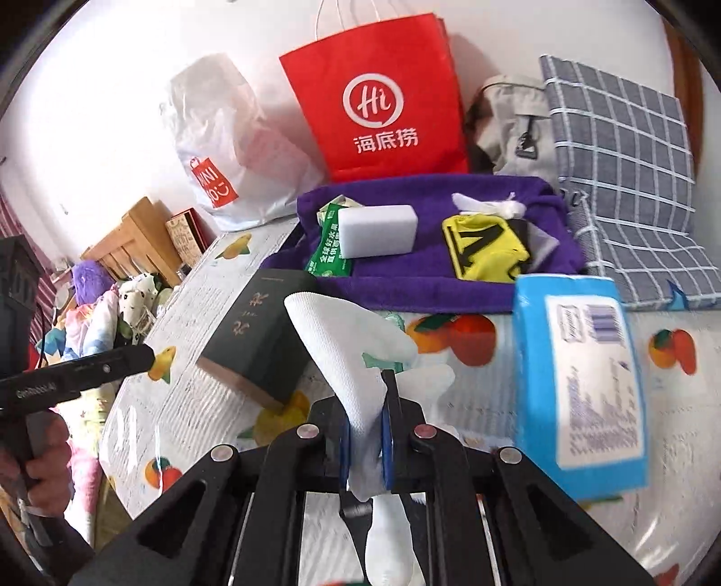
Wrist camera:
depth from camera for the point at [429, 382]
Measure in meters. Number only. 0.131
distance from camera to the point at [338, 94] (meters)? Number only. 0.308
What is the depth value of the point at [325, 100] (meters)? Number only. 0.319
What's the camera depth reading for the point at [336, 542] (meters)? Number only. 0.148
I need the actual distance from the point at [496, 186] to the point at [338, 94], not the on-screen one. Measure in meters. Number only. 0.255
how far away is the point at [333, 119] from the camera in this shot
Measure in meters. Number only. 0.343
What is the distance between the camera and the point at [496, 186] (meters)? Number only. 0.321
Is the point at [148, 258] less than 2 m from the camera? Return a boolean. true
